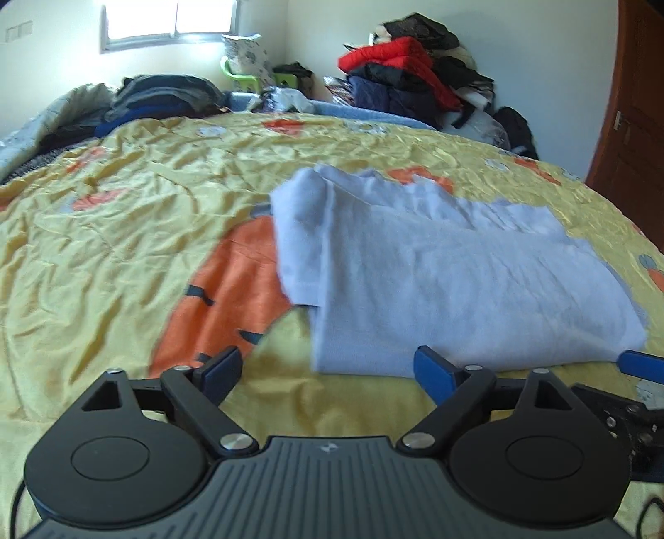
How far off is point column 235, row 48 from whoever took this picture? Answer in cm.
About 160.5 cm
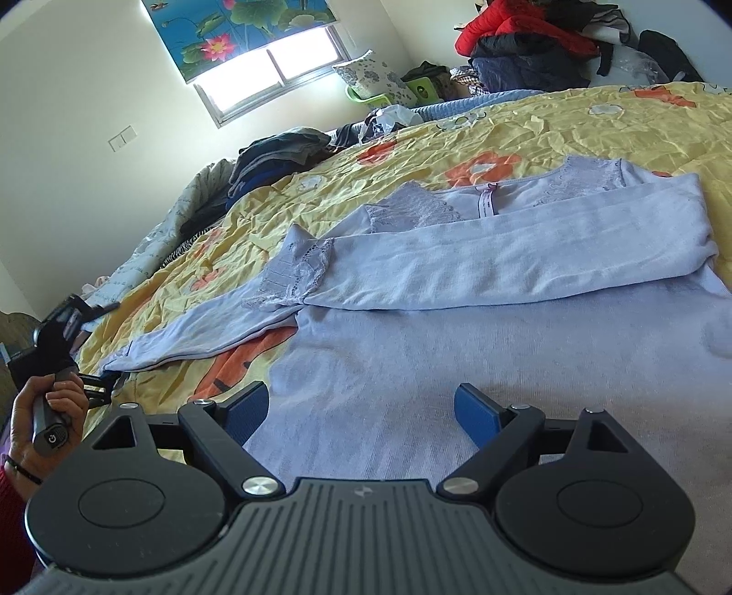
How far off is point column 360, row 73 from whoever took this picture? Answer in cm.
About 182.9 cm
